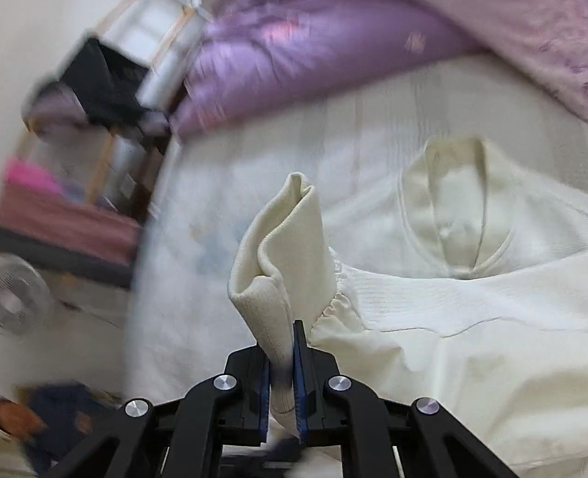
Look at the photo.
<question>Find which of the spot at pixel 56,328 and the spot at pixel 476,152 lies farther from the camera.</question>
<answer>the spot at pixel 56,328</answer>
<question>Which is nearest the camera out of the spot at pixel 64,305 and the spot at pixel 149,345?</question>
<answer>the spot at pixel 149,345</answer>
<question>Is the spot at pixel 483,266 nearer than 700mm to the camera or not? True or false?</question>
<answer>true</answer>
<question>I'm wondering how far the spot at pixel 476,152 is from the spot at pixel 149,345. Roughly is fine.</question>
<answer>803mm</answer>
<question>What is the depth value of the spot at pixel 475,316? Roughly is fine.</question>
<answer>265mm</answer>
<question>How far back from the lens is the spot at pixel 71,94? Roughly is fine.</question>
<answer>936mm</answer>
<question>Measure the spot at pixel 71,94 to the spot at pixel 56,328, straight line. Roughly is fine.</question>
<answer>1186mm</answer>
